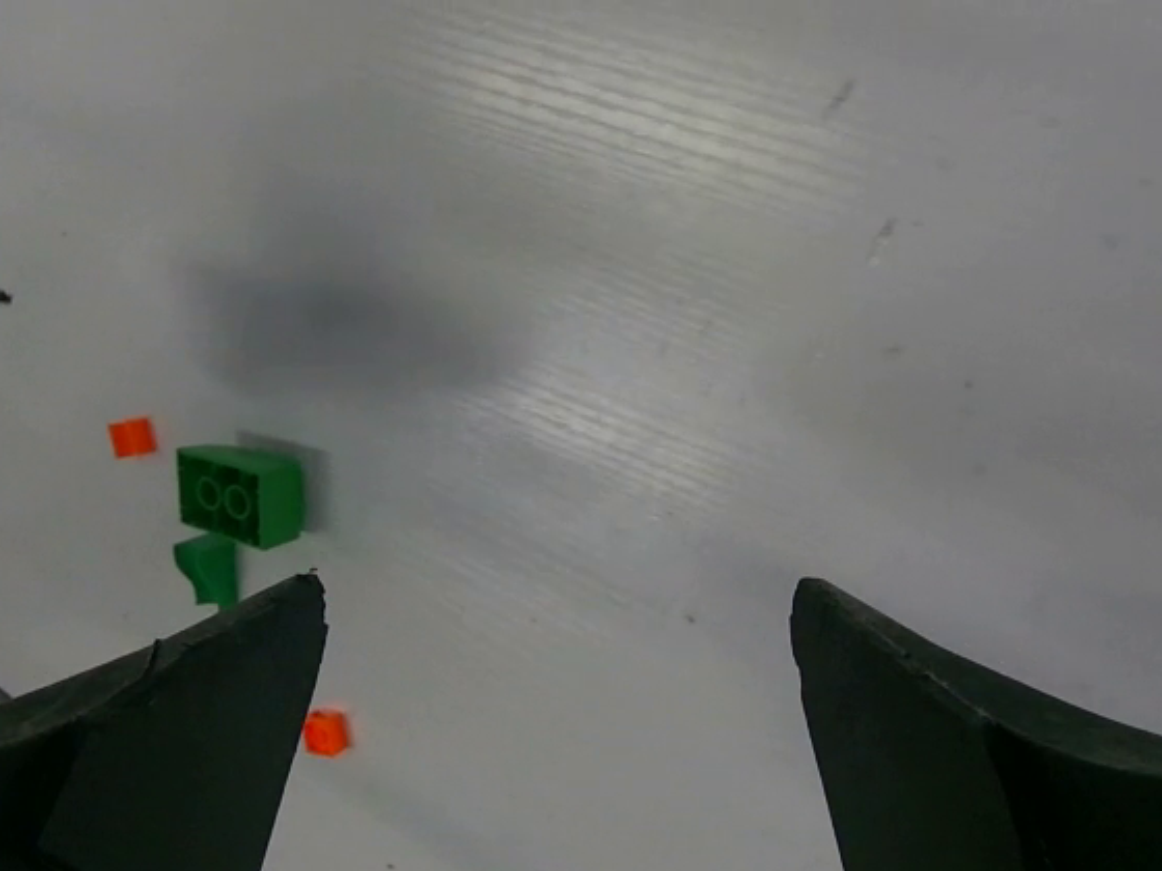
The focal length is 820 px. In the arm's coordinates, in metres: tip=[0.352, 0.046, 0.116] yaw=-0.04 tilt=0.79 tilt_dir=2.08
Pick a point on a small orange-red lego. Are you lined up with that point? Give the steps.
Small orange-red lego: at (328, 737)
Going straight down, the gripper lands at: (734, 485)
Offset right in the image: about -0.167 m
Offset up in the image: about -0.124 m
Image right, in the arm's axes = (cos(yaw), sin(yaw)) = (cos(-0.04), sin(-0.04)) = (0.999, -0.040)
Image up, in the arm's axes = (-sin(yaw), cos(yaw)) = (0.040, 0.999)
Move = offset right * image right + offset up * image up = -0.167 * (0.999, -0.040) + (-0.124) * (0.040, 0.999) = (-0.172, -0.117) m
Goal = tip + move = (0.352, 0.046) + (-0.172, -0.117) = (0.180, -0.071) m
Length of the move = sqrt((-0.172)^2 + (-0.117)^2) = 0.208 m
Lined up (within 0.02 m)? 0.208 >= 0.02, so no
